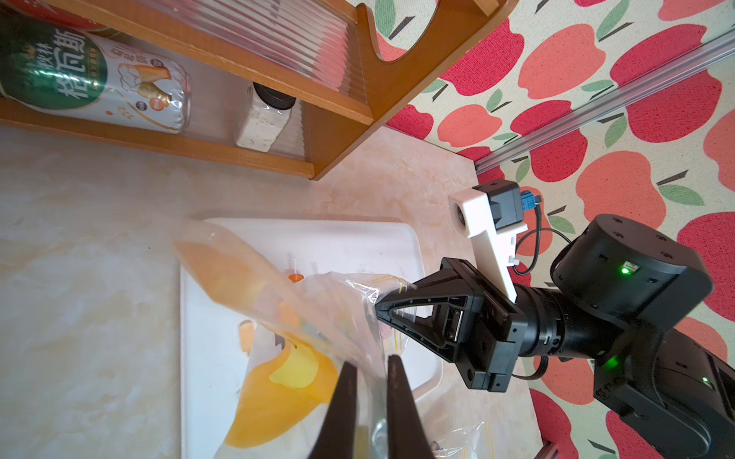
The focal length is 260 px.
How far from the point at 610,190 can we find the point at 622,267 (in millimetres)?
588

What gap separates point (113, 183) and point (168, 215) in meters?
0.052

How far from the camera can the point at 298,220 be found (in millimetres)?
359

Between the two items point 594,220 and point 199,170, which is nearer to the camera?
point 594,220

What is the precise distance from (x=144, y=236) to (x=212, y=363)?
0.138 metres

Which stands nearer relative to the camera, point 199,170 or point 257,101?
point 257,101

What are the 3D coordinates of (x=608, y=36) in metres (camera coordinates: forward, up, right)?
(0.461, 0.318, 0.443)

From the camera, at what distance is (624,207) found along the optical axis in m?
0.576

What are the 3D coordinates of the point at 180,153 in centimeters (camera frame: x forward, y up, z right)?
(27.8, 7.3, -19.7)

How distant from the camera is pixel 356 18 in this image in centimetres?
30.3

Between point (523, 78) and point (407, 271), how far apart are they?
0.444 meters

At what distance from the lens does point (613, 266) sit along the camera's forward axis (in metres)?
0.178

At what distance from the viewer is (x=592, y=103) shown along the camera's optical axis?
0.615 meters

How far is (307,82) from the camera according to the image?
0.754 feet

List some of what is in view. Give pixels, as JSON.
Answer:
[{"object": "bag", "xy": [278, 301]}]

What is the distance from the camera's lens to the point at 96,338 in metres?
0.219

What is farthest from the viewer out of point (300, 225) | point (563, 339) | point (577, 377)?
point (577, 377)

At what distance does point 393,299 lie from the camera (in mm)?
214
